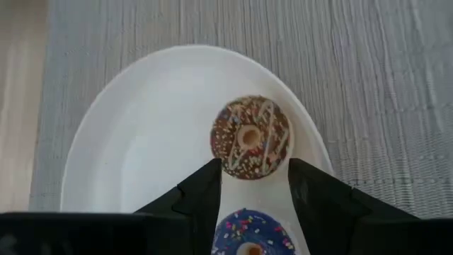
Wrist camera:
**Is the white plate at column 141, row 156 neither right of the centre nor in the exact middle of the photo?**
yes

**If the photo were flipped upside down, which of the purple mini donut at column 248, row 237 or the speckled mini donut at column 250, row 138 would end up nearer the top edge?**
the purple mini donut

